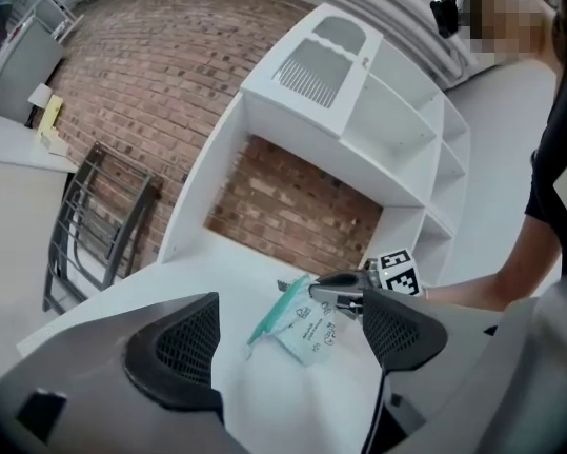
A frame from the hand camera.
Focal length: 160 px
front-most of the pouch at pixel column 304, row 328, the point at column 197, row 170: the pouch at pixel column 304, row 328
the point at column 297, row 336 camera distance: 268 mm
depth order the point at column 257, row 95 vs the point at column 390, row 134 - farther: the point at column 390, row 134
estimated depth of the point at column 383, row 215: 666 mm
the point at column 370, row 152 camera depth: 651 mm
